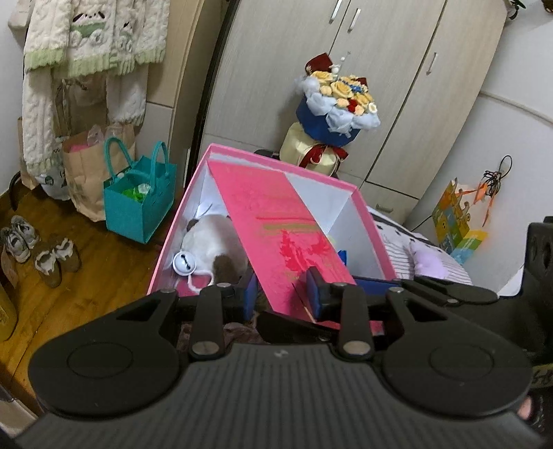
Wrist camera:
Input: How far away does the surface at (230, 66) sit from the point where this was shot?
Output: approx. 790 mm
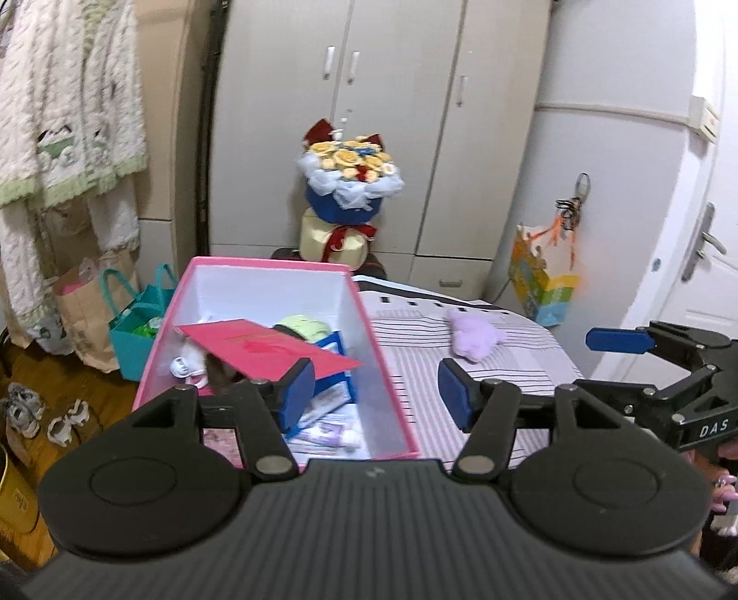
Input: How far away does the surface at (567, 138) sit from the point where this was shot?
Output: approx. 923 mm
